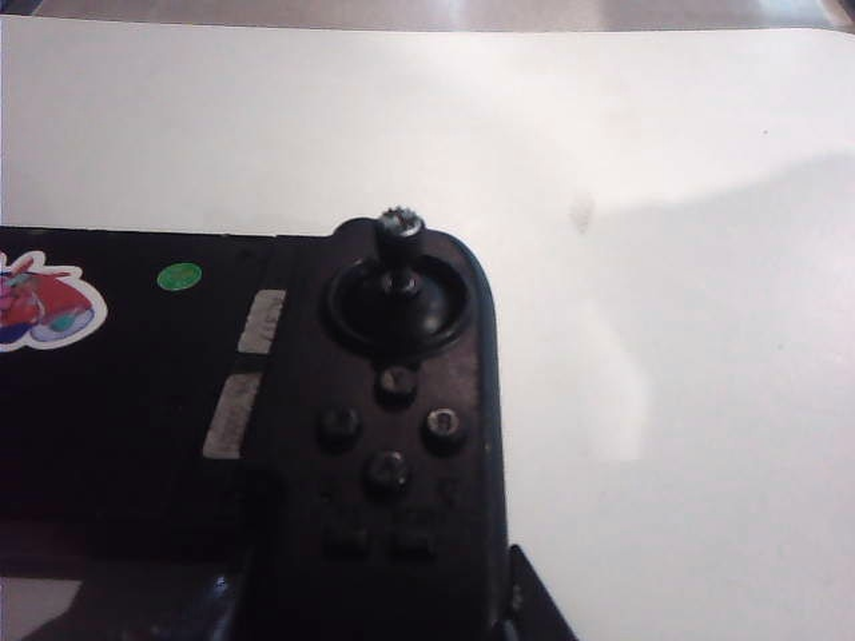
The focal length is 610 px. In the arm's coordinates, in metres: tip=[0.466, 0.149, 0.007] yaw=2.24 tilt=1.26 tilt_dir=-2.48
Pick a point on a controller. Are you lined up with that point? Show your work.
Controller: pixel (281, 401)
Spot straight below the gripper: (378, 555)
Gap right in the image ≈ -0.021 m
Gap up in the image ≈ 0.028 m
Image right, in the arm's axes = (cos(yaw), sin(yaw)) = (cos(2.24), sin(2.24)) = (-0.620, 0.784)
Image up, in the arm's axes = (-sin(yaw), cos(yaw)) = (-0.784, -0.620)
Move = gap right * image right + gap up * image up = -0.021 * (-0.620, 0.784) + 0.028 * (-0.784, -0.620) = (-0.009, -0.034) m
Target = tip + move = (0.466, 0.149) + (-0.009, -0.034) = (0.457, 0.115) m
Distance to move = sqrt((-0.009)^2 + (-0.034)^2) = 0.035 m
Lined up (within 0.02 m)? 0.035 >= 0.02, so no
